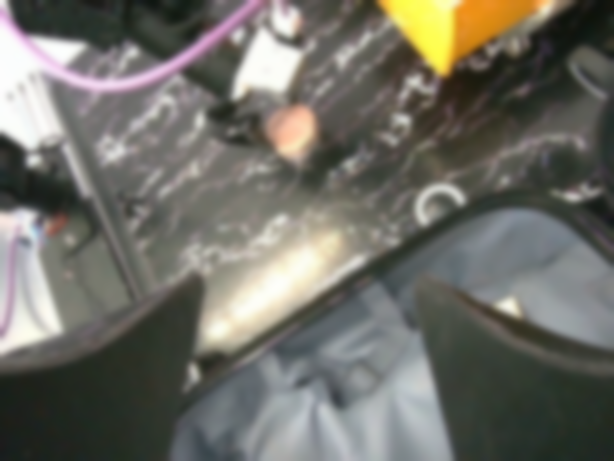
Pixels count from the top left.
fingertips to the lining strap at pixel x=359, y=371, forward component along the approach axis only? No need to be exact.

5 cm

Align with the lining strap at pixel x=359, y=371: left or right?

right

